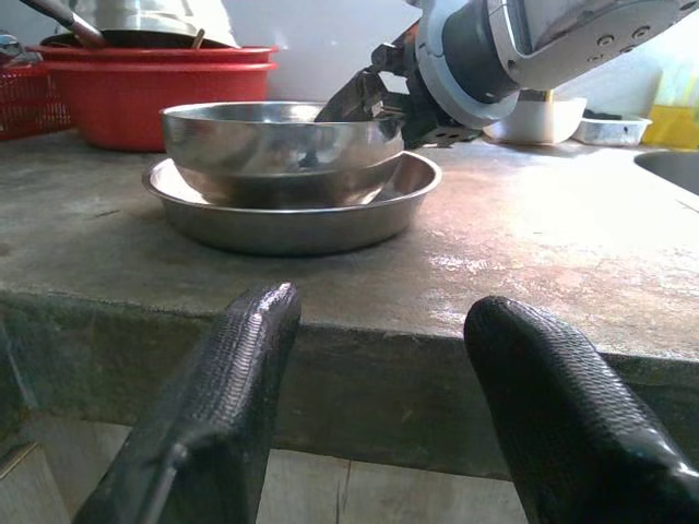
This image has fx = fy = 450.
depth of pixel 648,134 relative to pixel 428,440, how much more
41.4 centimetres.
How far from the camera would you say pixel 120,374 is?
20.6 centimetres.
Taking depth into account, what's the distance between pixel 450,165 and pixel 120,374?
36.1 centimetres.
I'd like the distance from the camera to pixel 346,179.
22.7 centimetres.
How far into the scene is pixel 330,386, counting from the camera?
18.9 centimetres.
How do pixel 424,275 and pixel 450,165 compare, which is closer to the camera?
Pixel 424,275.
How far apart are pixel 424,275 and pixel 346,179 in real space, point to point?
6.3 centimetres.
